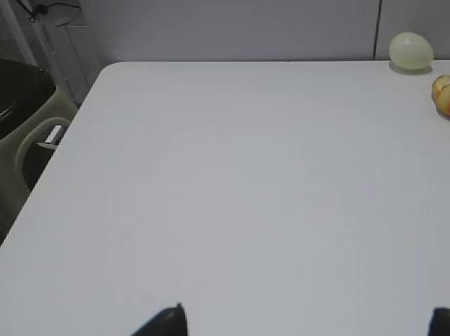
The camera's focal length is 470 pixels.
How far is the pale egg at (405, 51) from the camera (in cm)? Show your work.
Actual size ≈ 5.7 cm
Edges: (389, 51), (433, 51)
Apparent size = 433 - 389 = 44 px
Distance = focal length · actual size / apparent size = 470 · 5.7 / 44 = 60.9 cm
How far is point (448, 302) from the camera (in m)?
0.393
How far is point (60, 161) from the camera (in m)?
0.533
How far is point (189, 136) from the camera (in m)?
0.562
